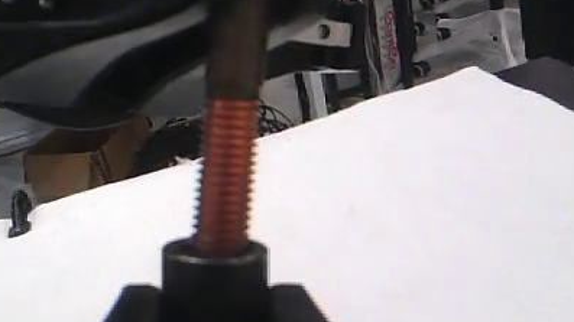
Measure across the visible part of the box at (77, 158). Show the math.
Actual size ~ 37.7 cm
Opposite edges: (26, 174), (146, 137)
Apparent size = sqrt((146 - 26)**2 + (174 - 137)**2) = 126 px
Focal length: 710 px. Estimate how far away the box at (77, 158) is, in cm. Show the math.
Distance from the camera = focal length * actual size / apparent size = 710 * 37.7 / 126 = 212.4 cm
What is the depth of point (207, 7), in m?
0.106
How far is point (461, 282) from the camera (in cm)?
47.0
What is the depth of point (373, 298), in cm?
47.8
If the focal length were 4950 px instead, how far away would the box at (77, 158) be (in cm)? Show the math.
Distance from the camera = focal length * actual size / apparent size = 4950 * 37.7 / 126 = 1481.1 cm
